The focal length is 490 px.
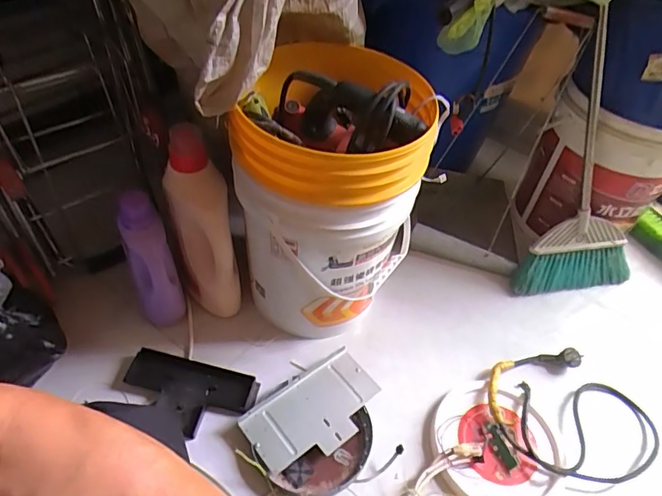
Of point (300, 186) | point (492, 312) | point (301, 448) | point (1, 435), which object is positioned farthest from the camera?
point (492, 312)

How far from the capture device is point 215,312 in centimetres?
93.9

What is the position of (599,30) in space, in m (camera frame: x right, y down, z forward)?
(0.435, -0.352, 0.787)

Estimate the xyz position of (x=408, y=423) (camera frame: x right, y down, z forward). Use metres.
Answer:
(0.134, 0.305, 0.846)

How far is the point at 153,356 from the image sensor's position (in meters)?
0.873

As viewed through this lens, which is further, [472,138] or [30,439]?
[472,138]

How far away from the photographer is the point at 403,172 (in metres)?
0.663

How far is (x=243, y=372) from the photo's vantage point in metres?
0.875

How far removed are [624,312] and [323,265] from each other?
2.408ft

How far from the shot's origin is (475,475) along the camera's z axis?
2.594 ft

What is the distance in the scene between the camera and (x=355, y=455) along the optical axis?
0.806m

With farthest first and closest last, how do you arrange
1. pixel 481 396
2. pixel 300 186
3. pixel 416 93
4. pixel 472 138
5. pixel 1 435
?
pixel 472 138 > pixel 481 396 > pixel 416 93 > pixel 300 186 > pixel 1 435

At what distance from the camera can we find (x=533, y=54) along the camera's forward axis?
3.693 ft

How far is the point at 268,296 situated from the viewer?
35.72 inches

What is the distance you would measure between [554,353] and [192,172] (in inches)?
30.20

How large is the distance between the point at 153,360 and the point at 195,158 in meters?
0.369

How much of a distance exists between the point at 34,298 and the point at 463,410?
77.1 cm

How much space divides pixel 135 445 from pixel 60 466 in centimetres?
4.2

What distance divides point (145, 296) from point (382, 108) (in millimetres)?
543

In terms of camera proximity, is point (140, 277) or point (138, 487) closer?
point (138, 487)

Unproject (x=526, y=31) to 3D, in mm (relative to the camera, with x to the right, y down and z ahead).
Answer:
(330, -366, 822)

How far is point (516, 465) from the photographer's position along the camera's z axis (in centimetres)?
80.9
